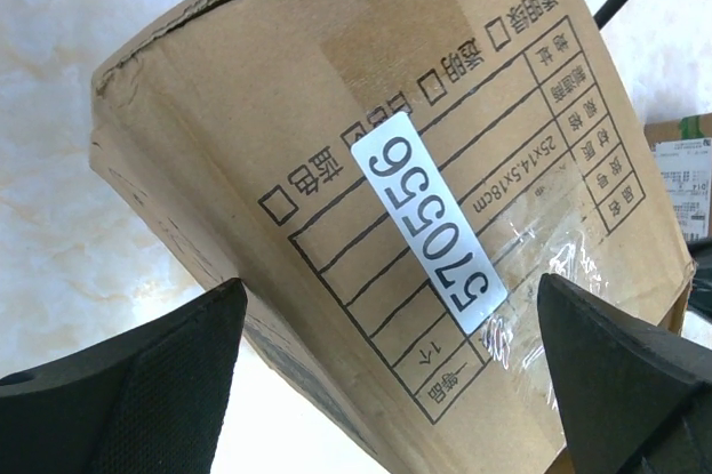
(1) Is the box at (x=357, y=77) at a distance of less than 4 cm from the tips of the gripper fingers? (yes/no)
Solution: No
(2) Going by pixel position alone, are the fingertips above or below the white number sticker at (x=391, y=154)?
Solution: Below
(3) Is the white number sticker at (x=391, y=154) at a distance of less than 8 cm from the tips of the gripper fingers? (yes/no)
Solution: Yes
